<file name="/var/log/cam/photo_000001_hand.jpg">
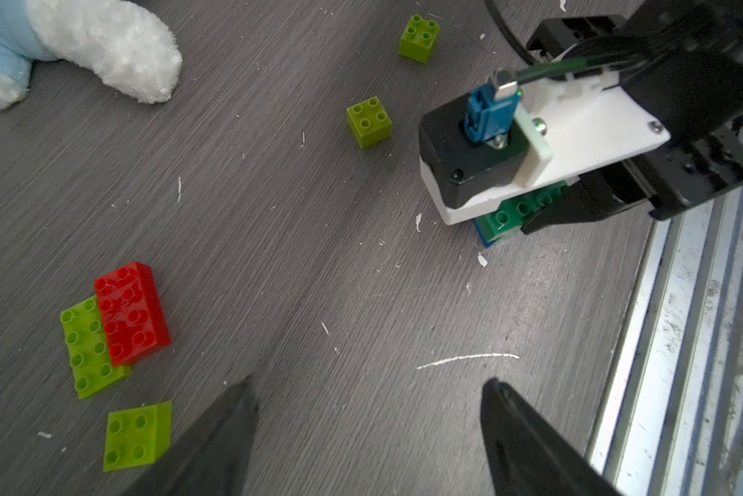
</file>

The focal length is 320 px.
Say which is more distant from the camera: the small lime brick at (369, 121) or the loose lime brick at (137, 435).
the small lime brick
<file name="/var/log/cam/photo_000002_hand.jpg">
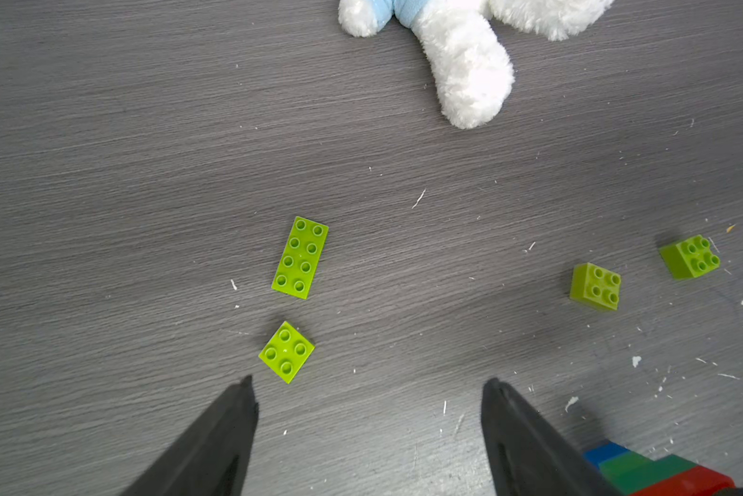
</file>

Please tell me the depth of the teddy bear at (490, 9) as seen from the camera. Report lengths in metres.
0.319 m
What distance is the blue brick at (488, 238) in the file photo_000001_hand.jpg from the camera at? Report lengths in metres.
0.227 m
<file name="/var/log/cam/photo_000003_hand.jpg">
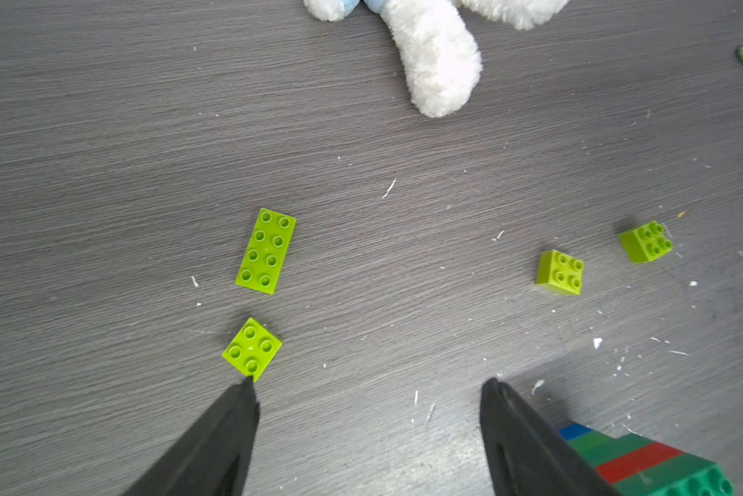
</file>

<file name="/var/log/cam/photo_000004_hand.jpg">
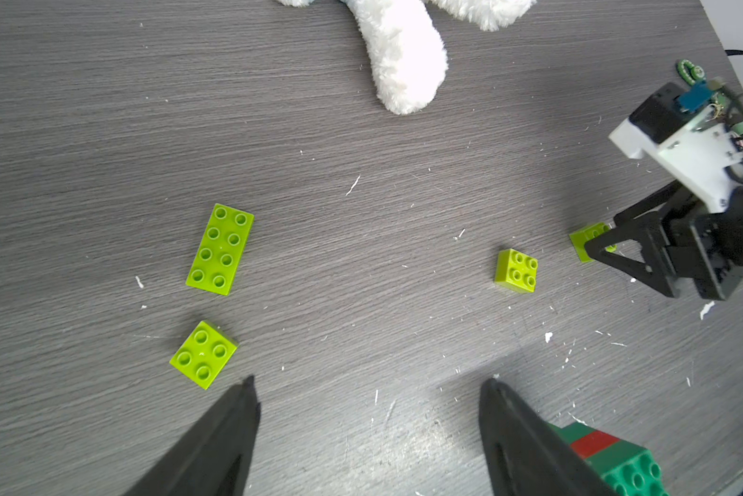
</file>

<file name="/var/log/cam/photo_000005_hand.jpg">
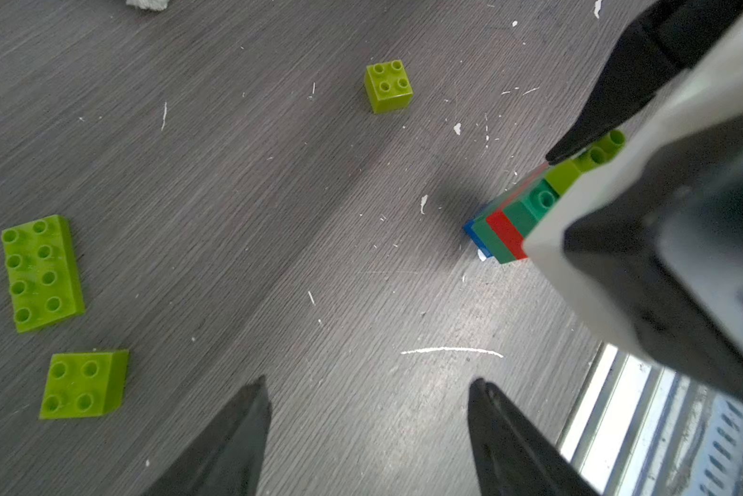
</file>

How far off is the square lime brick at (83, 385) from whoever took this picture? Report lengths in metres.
0.180 m
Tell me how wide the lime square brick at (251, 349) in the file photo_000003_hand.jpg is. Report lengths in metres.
0.032 m
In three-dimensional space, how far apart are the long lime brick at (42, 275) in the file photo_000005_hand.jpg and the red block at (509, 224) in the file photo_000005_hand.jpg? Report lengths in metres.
0.283 m
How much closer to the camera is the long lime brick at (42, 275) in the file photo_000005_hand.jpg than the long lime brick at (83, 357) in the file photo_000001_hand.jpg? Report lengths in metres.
0.030 m
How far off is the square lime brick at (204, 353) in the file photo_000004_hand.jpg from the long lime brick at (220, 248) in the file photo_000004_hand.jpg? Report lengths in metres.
0.073 m
